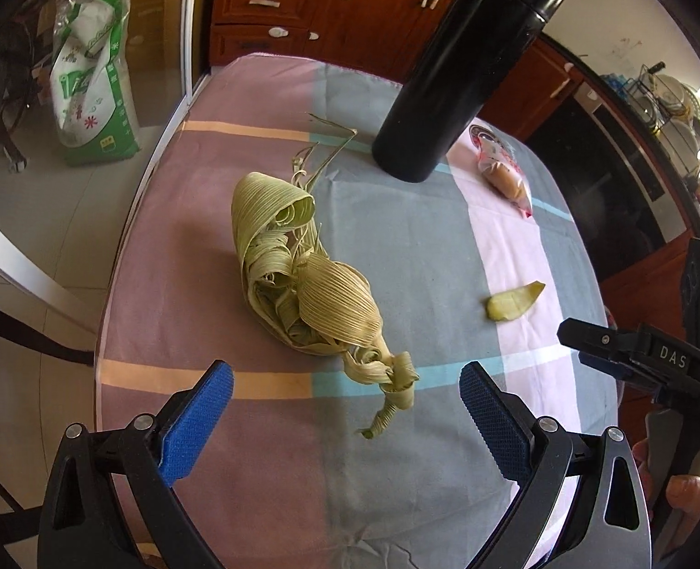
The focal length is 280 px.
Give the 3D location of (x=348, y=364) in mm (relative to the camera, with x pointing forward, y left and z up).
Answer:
(129, 1, -38)

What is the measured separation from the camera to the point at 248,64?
261 mm

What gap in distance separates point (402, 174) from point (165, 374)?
24.2 centimetres

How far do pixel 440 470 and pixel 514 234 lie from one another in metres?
0.25

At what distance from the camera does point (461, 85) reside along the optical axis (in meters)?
0.15

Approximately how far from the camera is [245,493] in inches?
4.60

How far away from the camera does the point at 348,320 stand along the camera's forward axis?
125 mm

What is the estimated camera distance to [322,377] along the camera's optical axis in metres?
0.16

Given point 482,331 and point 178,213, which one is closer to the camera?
point 178,213

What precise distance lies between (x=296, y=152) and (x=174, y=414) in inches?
8.54

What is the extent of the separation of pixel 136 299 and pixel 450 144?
0.26 meters

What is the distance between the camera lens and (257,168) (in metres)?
0.20

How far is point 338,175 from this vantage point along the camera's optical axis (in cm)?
22.3

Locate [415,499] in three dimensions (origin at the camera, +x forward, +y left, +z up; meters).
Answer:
(0.142, -0.044, -0.140)

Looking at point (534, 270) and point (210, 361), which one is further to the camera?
point (534, 270)

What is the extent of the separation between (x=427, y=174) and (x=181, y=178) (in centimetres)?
21.3

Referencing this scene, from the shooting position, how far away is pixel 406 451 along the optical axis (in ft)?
0.51

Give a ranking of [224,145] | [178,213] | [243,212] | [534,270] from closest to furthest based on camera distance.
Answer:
1. [243,212]
2. [178,213]
3. [224,145]
4. [534,270]

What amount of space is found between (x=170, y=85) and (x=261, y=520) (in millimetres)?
1139

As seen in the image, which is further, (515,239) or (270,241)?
(515,239)

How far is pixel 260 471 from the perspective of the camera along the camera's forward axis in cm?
12.5

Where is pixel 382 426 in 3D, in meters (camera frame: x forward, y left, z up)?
(0.137, -0.018, -0.076)

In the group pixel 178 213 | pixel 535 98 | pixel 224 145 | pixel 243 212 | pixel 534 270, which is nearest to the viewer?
pixel 243 212
